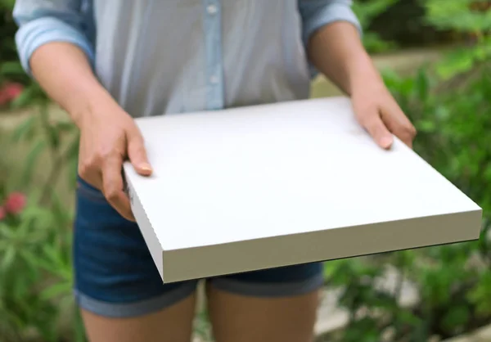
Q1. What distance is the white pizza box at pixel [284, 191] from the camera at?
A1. 129.8 cm

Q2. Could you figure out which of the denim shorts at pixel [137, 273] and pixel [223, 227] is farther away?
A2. the denim shorts at pixel [137, 273]

